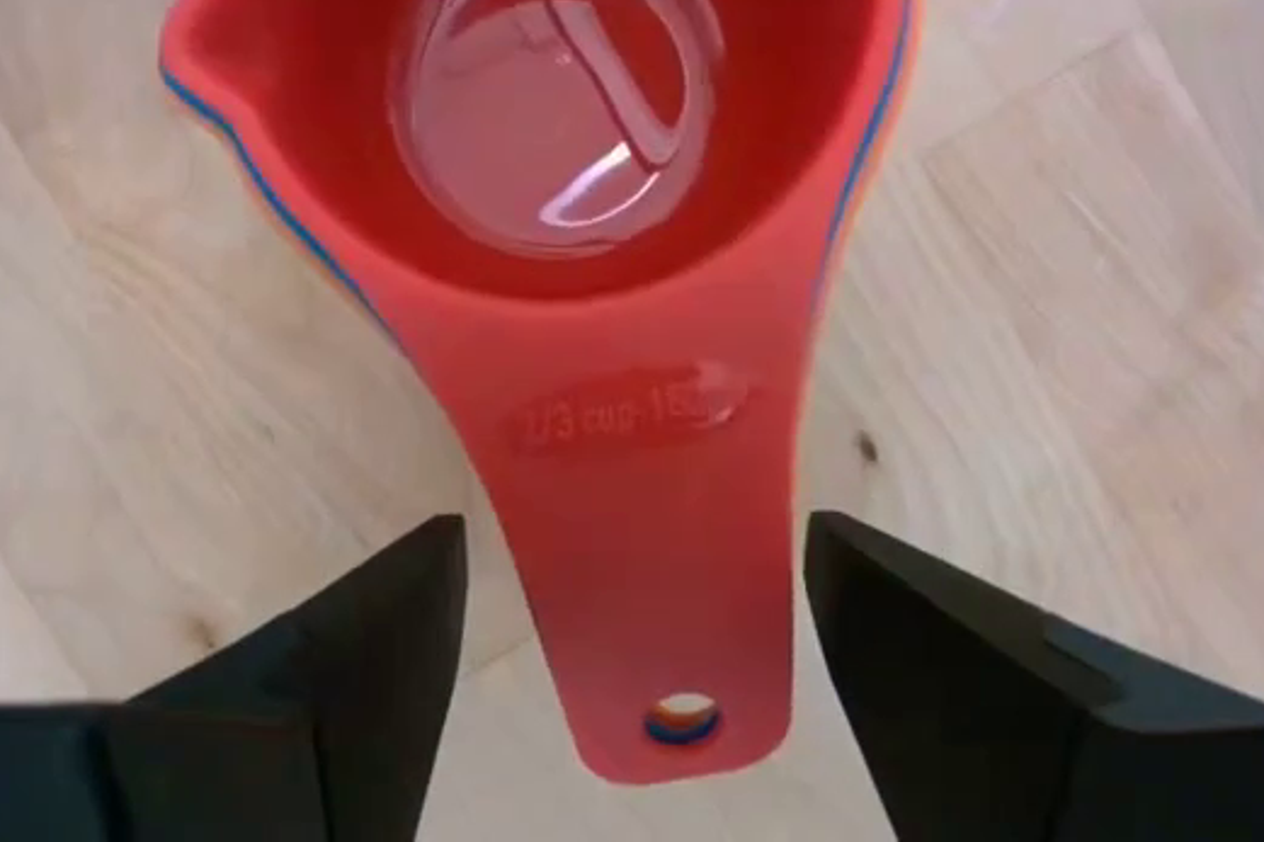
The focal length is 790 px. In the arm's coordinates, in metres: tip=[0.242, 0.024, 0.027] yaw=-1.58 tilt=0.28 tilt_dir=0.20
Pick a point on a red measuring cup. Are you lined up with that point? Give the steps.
Red measuring cup: pixel (556, 115)
Spot straight below the gripper: (632, 542)
Offset right in the image ≈ -0.011 m
Offset up in the image ≈ 0.063 m
Image right, in the arm's axes = (cos(yaw), sin(yaw)) = (cos(-1.58), sin(-1.58)) = (-0.009, -1.000)
Image up, in the arm's axes = (-sin(yaw), cos(yaw)) = (1.000, -0.009)
Move = offset right × image right + offset up × image up = -0.011 × (-0.009, -1.000) + 0.063 × (1.000, -0.009) = (0.063, 0.010) m
New position = tip + move = (0.242, 0.024) + (0.063, 0.010) = (0.305, 0.034) m
Distance to move = √(0.063² + 0.010²) = 0.064 m
Lined up (within 0.02 m)? 0.064 ≥ 0.02, so no
